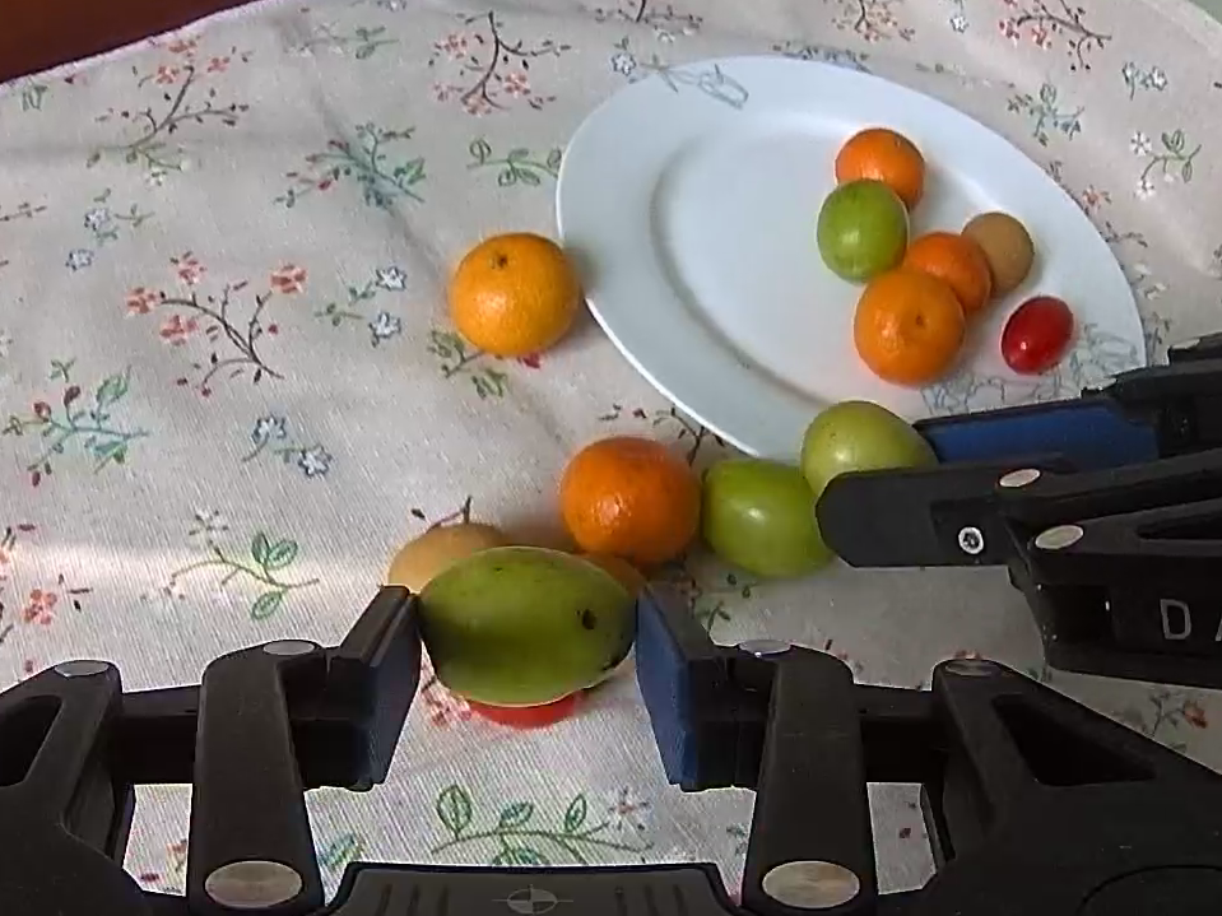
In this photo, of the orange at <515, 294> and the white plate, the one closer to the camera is the orange.
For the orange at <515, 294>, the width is 3.4 cm.
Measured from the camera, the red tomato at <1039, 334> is 26.3 cm away.
